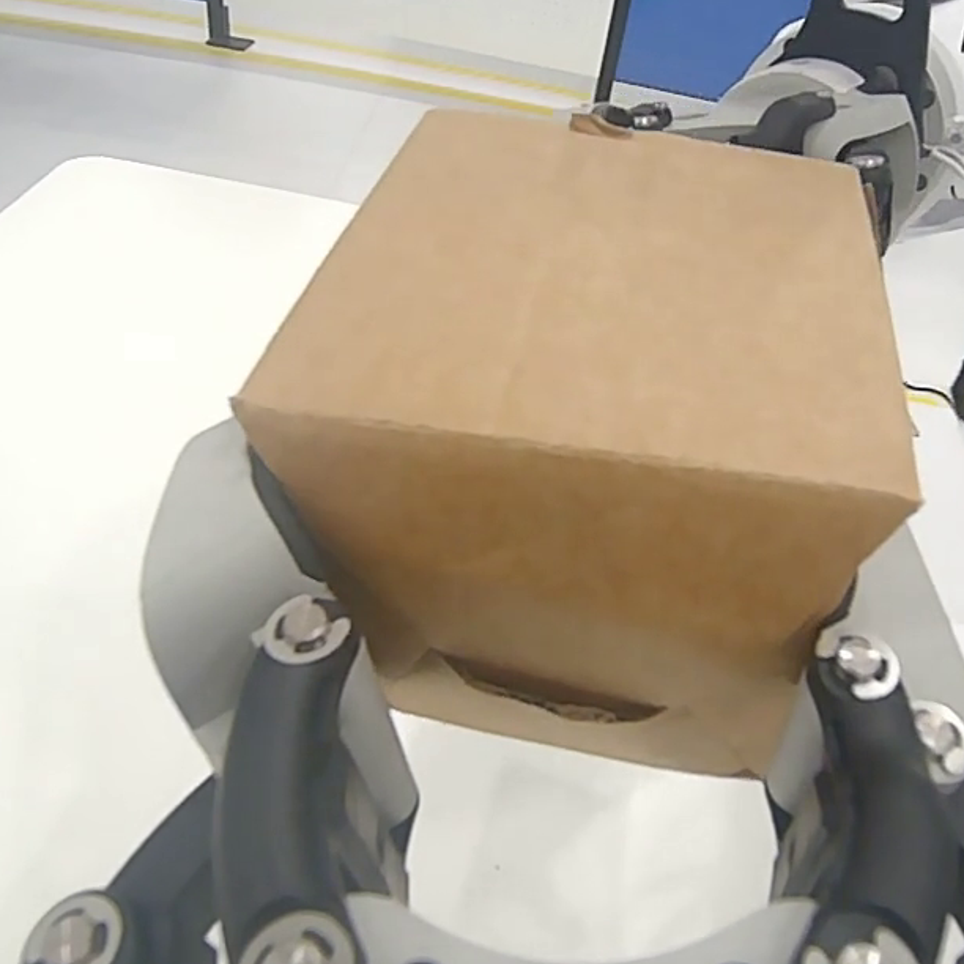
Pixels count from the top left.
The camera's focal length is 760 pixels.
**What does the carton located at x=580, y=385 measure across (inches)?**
3.0 inches

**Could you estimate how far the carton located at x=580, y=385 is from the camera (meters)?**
0.087 meters

